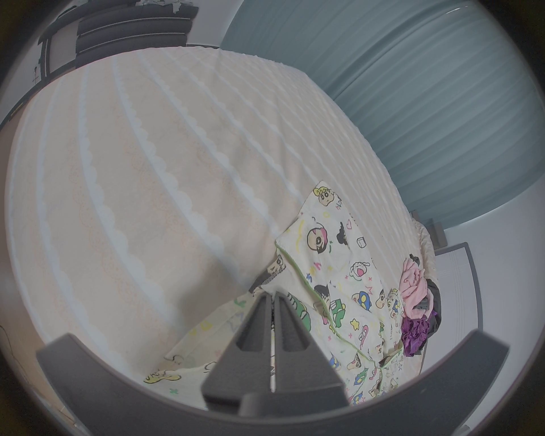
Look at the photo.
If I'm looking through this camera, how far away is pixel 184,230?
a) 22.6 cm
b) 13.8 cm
b

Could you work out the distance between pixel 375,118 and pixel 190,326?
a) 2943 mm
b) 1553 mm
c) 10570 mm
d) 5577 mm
b

